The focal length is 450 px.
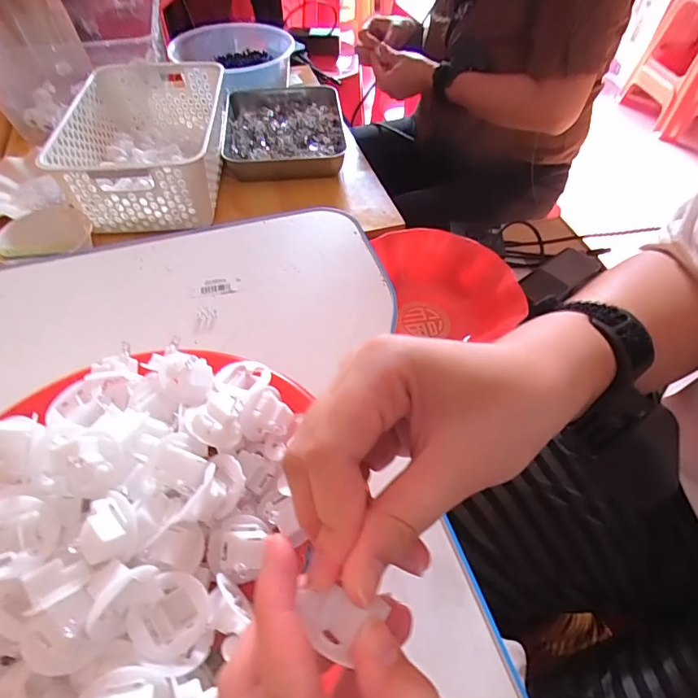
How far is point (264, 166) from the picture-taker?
27.89 inches

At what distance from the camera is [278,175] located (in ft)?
2.393

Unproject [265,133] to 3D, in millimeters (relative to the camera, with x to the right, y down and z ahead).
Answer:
(-145, -377, 788)

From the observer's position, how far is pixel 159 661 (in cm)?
19.2

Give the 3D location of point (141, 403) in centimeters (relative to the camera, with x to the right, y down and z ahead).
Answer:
(-11.7, 3.1, 25.6)

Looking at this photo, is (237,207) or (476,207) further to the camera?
(476,207)

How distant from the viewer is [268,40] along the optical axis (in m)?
1.002

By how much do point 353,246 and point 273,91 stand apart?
63.6 centimetres

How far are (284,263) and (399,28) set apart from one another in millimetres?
780

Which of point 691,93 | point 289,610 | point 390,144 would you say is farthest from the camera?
point 691,93

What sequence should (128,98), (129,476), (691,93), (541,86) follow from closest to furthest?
(129,476), (541,86), (128,98), (691,93)

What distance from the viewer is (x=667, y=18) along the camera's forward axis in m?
2.088

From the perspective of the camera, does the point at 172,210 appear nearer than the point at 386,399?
No

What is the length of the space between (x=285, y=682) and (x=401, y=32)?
109.9 cm

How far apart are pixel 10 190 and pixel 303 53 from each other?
0.748 metres

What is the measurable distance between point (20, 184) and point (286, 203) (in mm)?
430

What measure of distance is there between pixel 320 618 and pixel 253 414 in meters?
0.136

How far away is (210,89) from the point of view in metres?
0.782

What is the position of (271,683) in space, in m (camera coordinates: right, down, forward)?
(-0.020, 0.088, 0.119)

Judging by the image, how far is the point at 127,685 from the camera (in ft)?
0.593

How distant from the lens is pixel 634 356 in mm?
213

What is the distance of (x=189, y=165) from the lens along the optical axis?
1.878ft

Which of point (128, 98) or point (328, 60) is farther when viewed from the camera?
point (328, 60)
